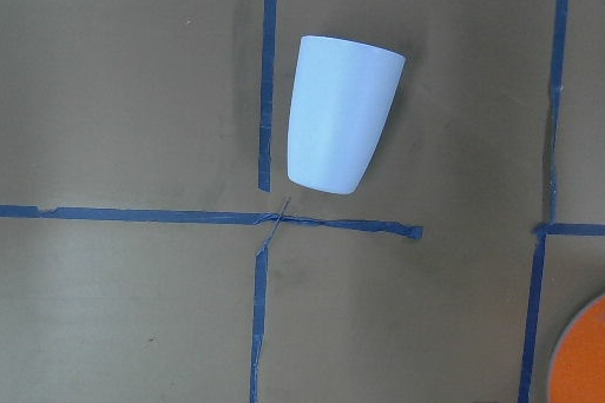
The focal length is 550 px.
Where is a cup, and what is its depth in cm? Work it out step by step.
Position in the image: (346, 79)
Endpoints: (323, 190), (354, 42)
Span in pixels = √((354 − 323)² + (190 − 42)²) = 151 px
Real span ≈ 10.6 cm
Depth = focal length × real span / span in pixels = 550 × 10.6 / 151 = 38.6 cm
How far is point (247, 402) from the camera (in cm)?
48.0
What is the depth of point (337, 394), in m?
0.48
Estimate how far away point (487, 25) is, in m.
0.45
